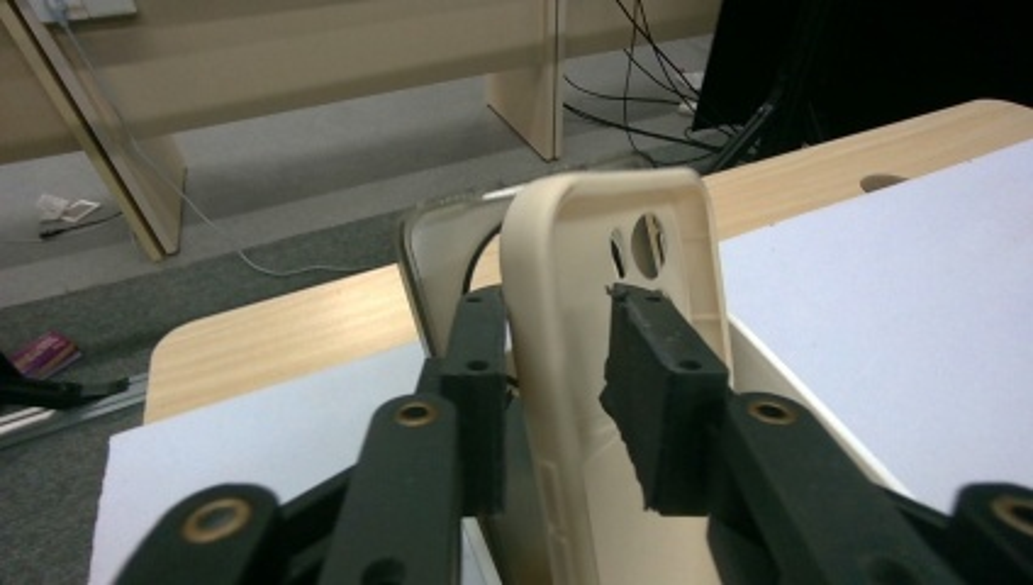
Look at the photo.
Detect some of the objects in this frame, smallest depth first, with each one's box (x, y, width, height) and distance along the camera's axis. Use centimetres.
white paper sheet: [90, 344, 334, 241]; 24.8 cm
white paper sheet: [721, 141, 312, 371]; 29.7 cm
black computer monitor: [694, 0, 339, 141]; 115.6 cm
white power adapter: [37, 193, 34, 29]; 164.5 cm
white power adapter: [675, 71, 29, 46]; 190.4 cm

